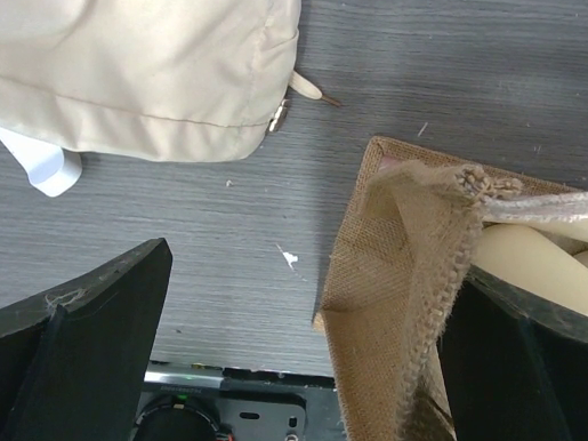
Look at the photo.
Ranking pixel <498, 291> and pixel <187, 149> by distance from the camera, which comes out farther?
pixel <187, 149>

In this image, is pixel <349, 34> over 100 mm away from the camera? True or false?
true

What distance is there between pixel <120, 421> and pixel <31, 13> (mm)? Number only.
180

